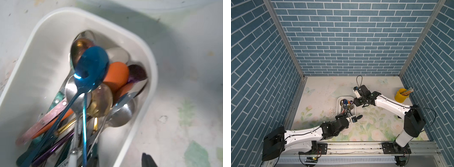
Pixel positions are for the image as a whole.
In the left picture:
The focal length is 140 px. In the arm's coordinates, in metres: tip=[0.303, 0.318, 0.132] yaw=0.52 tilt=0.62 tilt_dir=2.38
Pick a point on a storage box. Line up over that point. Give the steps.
Storage box: at (7, 124)
Going straight down, the gripper lands at: (127, 138)
Gap right in the image ≈ -0.170 m
Gap up in the image ≈ 0.004 m
Image right, in the arm's axes = (cos(yaw), sin(yaw)) = (cos(0.52), sin(0.52)) = (0.868, 0.497)
Image up, in the arm's axes = (-sin(yaw), cos(yaw)) = (-0.497, 0.868)
Move = gap right · image right + gap up · image up = -0.170 · (0.868, 0.497) + 0.004 · (-0.497, 0.868) = (-0.150, -0.081) m
Goal = tip + move = (0.303, 0.318) + (-0.150, -0.081) = (0.153, 0.237) m
Length of the move = √((-0.150)² + (-0.081)²) = 0.170 m
Lined up before moving (within 0.02 m)? 0.170 ≥ 0.02, so no
